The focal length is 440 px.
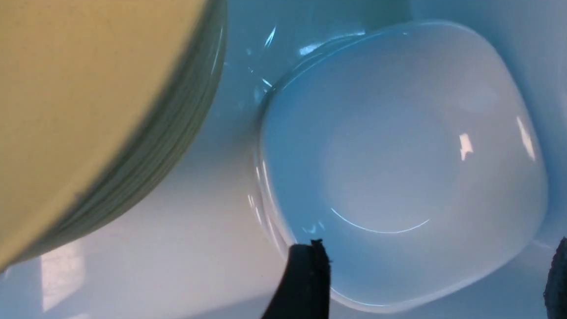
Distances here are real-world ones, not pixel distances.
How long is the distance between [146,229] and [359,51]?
0.565 feet

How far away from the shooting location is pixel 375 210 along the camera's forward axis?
23.0 cm

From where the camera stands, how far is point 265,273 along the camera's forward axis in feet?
0.949

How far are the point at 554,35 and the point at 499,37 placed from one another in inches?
1.34

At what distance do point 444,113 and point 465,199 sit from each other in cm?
4.6

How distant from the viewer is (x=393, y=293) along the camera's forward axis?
22.2 centimetres

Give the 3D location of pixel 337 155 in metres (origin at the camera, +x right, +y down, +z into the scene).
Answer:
(0.027, -0.002, 0.221)

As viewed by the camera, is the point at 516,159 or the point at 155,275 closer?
the point at 516,159

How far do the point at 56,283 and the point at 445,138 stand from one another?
0.248 metres

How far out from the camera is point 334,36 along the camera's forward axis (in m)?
0.296

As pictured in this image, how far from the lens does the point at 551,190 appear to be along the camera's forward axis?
0.222 m

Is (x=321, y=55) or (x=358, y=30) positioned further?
(x=358, y=30)

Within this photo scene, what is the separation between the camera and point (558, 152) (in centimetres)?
21.2

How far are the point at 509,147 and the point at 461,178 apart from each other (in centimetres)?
2.7

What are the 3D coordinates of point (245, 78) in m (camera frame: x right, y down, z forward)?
(-0.025, -0.053, 0.290)

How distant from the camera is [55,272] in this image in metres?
0.277

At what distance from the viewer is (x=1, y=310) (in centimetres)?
27.4

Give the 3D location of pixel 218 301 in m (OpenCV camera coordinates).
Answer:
(-0.042, 0.092, 0.286)

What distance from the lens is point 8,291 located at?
0.902ft

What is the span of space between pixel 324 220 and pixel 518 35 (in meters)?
0.127

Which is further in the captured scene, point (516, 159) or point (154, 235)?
point (154, 235)
